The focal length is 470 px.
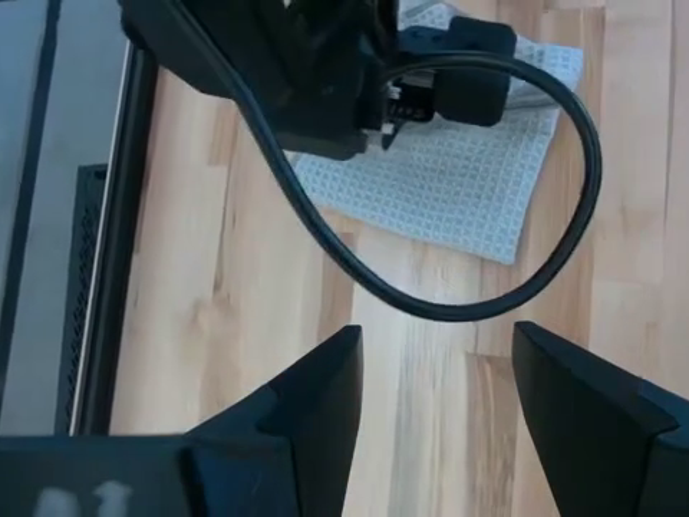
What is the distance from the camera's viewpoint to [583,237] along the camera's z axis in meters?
0.31

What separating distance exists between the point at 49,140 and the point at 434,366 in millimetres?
1909

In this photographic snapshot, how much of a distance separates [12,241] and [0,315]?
0.27 meters

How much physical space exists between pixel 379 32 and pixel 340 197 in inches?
6.83

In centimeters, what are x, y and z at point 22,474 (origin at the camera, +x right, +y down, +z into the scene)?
(-2.5, 1.7, 3.9)

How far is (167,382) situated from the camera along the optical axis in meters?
0.43

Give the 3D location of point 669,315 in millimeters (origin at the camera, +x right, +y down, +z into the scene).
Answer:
(213, 37, 283)

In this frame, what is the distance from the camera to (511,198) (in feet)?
1.07

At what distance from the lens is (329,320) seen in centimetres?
37.5

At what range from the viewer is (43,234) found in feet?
5.74

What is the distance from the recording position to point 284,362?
38.5 cm

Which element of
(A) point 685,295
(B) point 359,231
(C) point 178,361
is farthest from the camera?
(C) point 178,361

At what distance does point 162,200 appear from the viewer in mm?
452

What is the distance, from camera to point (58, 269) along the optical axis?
170.9 cm

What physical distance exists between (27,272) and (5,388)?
1.361ft

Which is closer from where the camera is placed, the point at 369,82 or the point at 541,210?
the point at 369,82

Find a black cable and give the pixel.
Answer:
[587, 206]

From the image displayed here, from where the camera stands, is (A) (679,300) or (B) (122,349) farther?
(B) (122,349)
